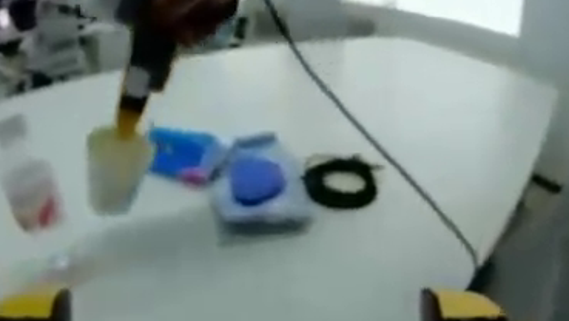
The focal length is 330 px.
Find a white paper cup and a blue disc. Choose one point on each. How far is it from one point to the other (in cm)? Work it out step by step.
White paper cup: at (121, 161), depth ≈ 29.8 cm
Blue disc: at (256, 179), depth ≈ 44.5 cm
Difference in the image plane ≈ 13.7 cm
Depth difference = 44.5 - 29.8 = 14.7 cm
Total distance = sqrt(difference in the image plane^2 + depth difference^2) = sqrt(13.7^2 + 14.7^2) = 20.1 cm
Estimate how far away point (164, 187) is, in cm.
45.6
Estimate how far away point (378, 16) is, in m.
2.511
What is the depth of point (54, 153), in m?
0.556
